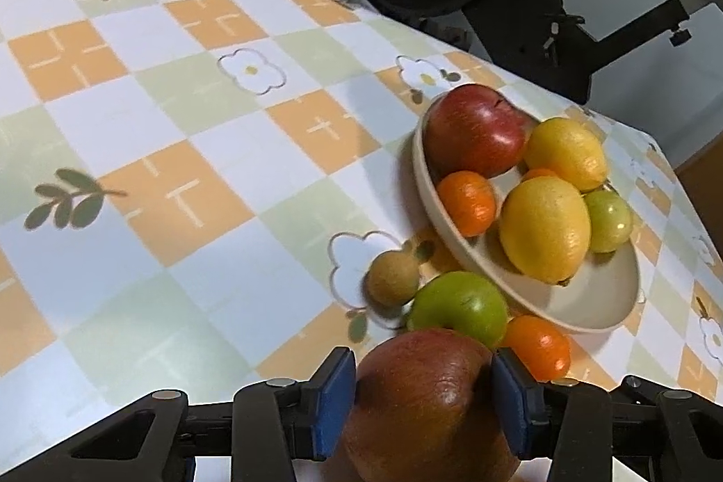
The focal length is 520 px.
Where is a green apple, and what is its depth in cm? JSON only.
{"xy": [457, 311], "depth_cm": 22.0}
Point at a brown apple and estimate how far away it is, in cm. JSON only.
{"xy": [432, 419], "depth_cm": 14.1}
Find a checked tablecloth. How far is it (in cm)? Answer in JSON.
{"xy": [84, 130], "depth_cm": 20.1}
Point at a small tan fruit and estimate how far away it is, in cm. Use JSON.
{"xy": [391, 281], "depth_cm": 23.5}
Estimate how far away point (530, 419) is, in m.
0.11
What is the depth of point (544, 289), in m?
0.32
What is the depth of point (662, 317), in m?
0.40
